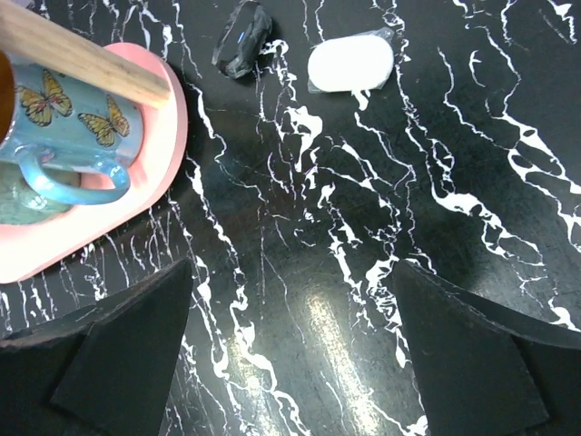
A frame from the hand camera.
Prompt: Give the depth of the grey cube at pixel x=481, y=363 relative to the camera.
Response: Not in frame.

Prompt: how far is it the spot at pixel x=303, y=387 to the butterfly mug at pixel x=69, y=123
Response: 29.3 cm.

Prompt: Estimate how far the spot at pixel x=90, y=43 lies from the spot at pixel x=157, y=267 in the physical scene.
Response: 21.7 cm.

